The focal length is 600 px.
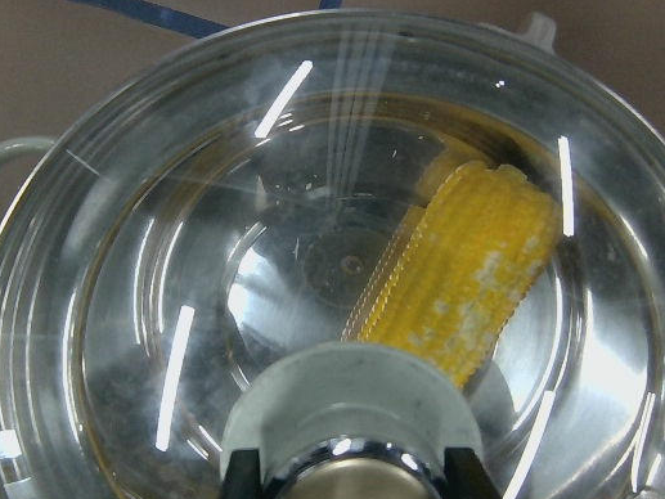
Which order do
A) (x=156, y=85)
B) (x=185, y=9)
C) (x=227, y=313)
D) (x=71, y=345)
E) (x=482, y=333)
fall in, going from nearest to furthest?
(x=156, y=85) → (x=71, y=345) → (x=482, y=333) → (x=227, y=313) → (x=185, y=9)

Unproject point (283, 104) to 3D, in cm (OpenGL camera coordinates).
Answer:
(-1.7, 4.9, -20.3)

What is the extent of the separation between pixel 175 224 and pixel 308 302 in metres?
0.077

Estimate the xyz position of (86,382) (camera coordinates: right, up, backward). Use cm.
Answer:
(-9.2, -5.0, -21.9)

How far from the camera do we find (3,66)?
311 millimetres

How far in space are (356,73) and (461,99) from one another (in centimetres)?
3.5

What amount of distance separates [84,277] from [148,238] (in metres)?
0.031

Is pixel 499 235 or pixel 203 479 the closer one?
pixel 499 235

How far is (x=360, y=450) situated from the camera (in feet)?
0.452

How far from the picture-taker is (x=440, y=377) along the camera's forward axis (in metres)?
0.166

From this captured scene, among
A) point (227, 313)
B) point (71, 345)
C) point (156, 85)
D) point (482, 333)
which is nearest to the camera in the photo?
point (156, 85)

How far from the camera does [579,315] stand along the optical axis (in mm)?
249

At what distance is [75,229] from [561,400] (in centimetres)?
20.7

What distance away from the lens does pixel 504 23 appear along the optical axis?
0.299 metres

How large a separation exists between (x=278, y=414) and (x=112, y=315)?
0.336ft

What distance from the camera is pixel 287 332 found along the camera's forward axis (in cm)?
28.4

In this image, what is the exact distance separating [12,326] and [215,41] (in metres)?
0.114

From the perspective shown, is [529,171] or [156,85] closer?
[156,85]

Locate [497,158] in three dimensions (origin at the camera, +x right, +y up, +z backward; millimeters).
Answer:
(60, 33, -224)

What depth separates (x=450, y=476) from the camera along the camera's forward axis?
14.5cm

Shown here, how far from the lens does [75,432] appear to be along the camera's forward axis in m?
0.211

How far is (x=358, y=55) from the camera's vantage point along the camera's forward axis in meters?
0.191

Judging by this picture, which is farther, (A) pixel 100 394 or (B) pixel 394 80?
(A) pixel 100 394
